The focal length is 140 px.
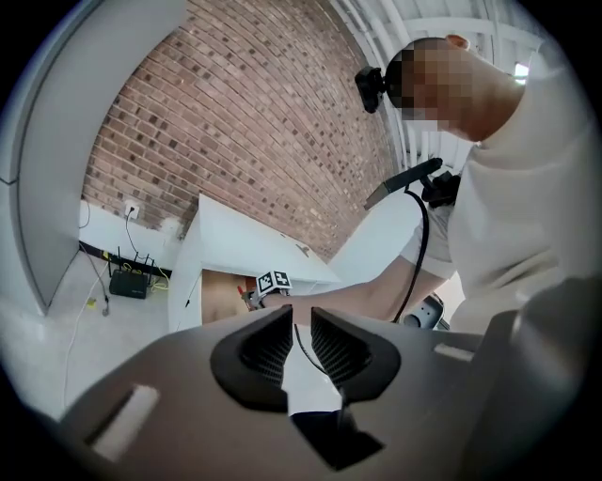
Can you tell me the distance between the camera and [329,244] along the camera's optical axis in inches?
79.94

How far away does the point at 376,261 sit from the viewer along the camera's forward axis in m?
1.96

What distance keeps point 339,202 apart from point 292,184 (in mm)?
716

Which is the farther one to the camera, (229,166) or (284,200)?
(284,200)

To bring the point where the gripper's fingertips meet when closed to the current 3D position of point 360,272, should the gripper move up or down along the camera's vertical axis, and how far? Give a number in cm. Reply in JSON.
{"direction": "down", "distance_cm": 48.1}

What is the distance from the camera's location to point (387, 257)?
1.89 metres

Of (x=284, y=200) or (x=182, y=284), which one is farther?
(x=284, y=200)

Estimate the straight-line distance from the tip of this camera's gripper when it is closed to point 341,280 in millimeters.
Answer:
2238

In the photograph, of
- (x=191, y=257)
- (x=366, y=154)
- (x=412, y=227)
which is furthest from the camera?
(x=412, y=227)

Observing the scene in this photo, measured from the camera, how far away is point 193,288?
449 mm

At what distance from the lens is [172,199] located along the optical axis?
0.69 metres

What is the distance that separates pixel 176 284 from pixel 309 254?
111.6 cm

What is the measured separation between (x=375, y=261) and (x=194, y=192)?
2267mm

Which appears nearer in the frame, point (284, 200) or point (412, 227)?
point (284, 200)

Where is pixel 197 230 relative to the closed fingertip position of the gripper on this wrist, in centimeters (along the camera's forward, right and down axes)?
(43.5, -47.5, -8.7)

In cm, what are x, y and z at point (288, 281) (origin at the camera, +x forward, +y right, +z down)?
(43.0, -4.3, 13.6)

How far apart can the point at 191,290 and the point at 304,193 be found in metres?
1.12

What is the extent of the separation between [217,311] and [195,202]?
70.9 cm

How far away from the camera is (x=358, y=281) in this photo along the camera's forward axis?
202.1 centimetres

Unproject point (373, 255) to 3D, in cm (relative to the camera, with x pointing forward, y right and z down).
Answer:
(200.7, 109.7, 25.7)

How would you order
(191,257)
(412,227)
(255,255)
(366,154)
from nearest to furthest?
(191,257) → (255,255) → (366,154) → (412,227)

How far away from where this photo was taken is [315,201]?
1.40 m

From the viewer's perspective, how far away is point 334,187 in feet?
4.70

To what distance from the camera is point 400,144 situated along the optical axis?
5.052 ft

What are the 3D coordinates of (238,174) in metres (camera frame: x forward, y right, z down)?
(0.862, -0.430, -0.435)

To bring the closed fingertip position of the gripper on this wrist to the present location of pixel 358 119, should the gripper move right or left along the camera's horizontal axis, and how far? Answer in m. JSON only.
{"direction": "right", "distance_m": 0.553}

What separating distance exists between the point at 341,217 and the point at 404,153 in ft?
4.42
